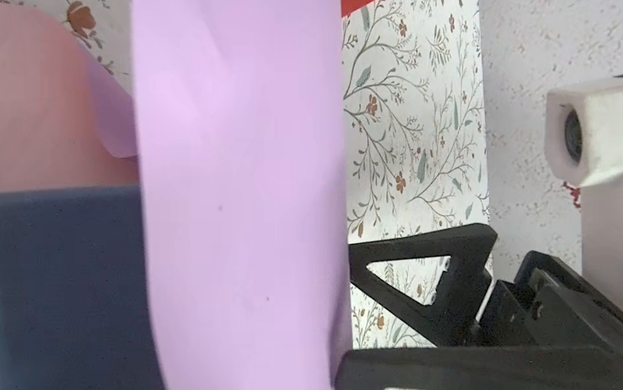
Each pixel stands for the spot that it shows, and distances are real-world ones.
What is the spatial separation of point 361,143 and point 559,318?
0.205 meters

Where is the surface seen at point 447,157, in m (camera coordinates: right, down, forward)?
(0.141, -0.036, 0.499)

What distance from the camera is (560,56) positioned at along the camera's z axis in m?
0.617

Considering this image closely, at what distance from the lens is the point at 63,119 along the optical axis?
0.537 ft

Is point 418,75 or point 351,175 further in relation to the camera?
point 418,75

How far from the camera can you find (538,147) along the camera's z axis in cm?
64.8

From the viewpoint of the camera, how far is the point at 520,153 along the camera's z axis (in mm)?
659

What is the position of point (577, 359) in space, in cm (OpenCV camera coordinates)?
(7.5, 4.5, 13.3)

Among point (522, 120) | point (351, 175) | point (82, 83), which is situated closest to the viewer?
point (82, 83)

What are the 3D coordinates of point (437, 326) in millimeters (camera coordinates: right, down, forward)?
(67, 68, 246)

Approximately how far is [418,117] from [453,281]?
231 millimetres

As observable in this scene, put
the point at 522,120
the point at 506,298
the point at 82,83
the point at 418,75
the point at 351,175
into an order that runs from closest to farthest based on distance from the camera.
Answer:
the point at 82,83 < the point at 506,298 < the point at 351,175 < the point at 418,75 < the point at 522,120

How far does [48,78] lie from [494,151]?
0.626 metres

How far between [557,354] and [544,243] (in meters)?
0.588

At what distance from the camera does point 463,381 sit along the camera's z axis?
5.34 inches

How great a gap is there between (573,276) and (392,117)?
0.221m

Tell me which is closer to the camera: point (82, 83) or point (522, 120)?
point (82, 83)

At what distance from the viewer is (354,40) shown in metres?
0.349

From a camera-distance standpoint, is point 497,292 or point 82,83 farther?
point 497,292

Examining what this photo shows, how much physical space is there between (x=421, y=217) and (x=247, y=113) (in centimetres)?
37.2

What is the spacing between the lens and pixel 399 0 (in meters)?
0.413

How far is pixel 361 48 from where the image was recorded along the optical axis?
356 millimetres

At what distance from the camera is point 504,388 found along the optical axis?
132mm
